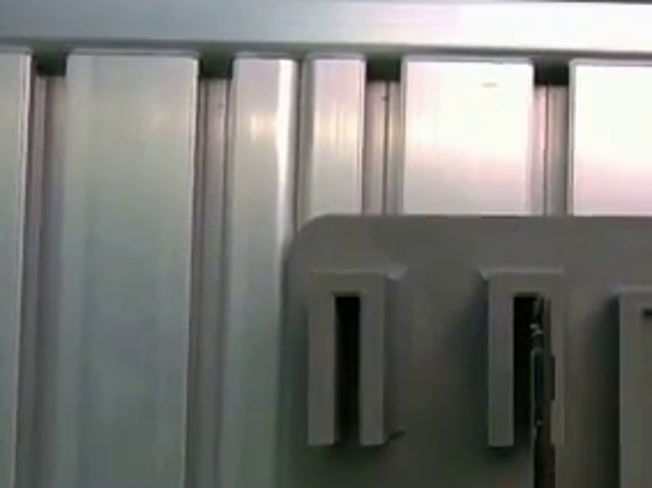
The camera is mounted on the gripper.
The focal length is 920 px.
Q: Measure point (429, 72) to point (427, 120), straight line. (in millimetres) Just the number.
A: 11
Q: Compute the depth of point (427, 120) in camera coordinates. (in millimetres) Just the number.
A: 215
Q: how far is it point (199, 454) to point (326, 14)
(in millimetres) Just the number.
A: 106
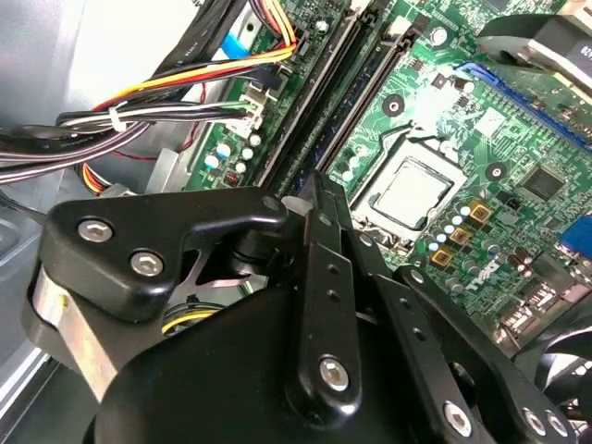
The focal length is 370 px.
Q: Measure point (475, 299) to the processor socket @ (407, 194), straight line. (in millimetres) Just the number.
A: 104
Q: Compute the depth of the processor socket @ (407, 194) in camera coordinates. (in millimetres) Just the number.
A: 216
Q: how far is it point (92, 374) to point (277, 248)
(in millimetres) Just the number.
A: 61
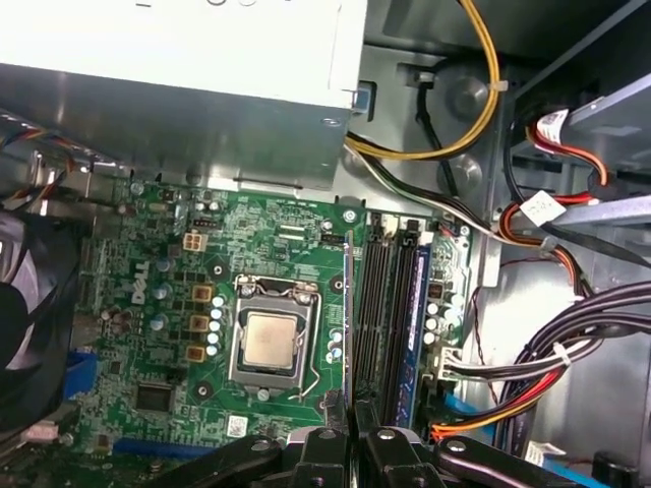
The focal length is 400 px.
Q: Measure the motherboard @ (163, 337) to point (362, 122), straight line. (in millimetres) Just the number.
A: 186
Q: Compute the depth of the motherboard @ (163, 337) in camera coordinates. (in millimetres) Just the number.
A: 248
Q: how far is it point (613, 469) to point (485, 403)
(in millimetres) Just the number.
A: 77
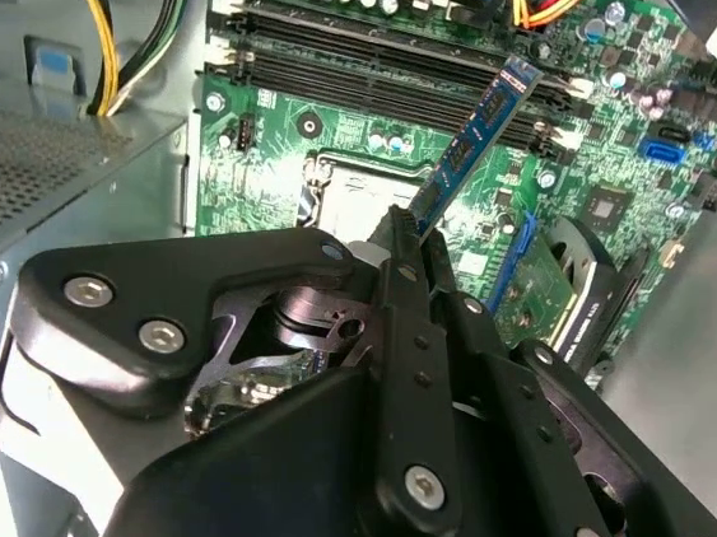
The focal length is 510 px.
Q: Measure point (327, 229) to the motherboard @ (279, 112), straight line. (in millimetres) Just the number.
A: 59
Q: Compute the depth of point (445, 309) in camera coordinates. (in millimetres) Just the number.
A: 127
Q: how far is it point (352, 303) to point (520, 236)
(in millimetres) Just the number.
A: 147
